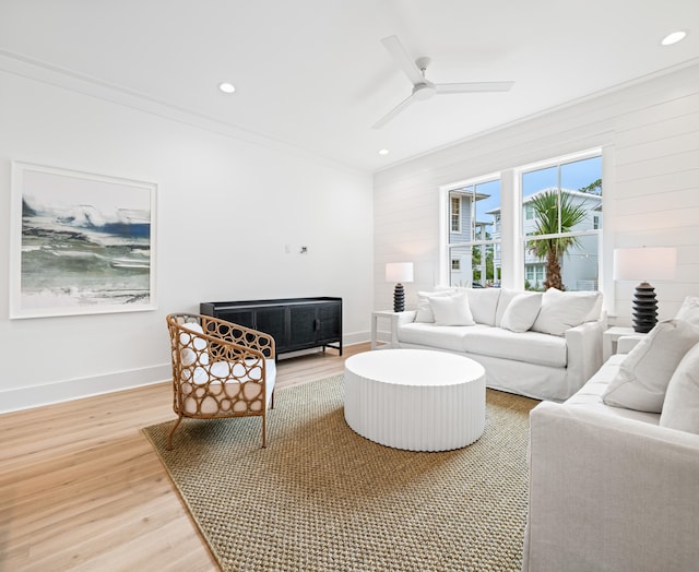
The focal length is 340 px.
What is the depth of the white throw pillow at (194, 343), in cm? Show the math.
Opposite edges: (187, 322), (191, 365)
Physical size ≈ 26.9 cm
Size in pixels = √((191 - 187)² + (365 - 322)²) = 43 px
Distance = focal length · physical size / size in pixels = 340 · 26.9 / 43 = 212.7 cm
